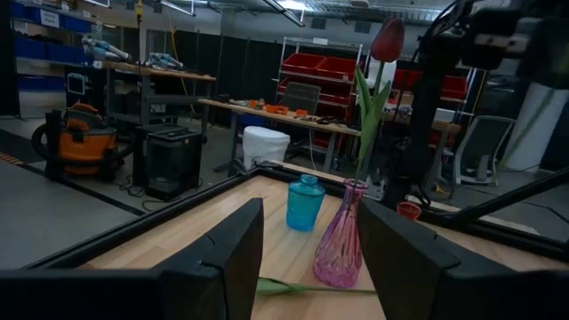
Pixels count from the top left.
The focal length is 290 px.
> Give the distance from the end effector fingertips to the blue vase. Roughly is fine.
415 millimetres
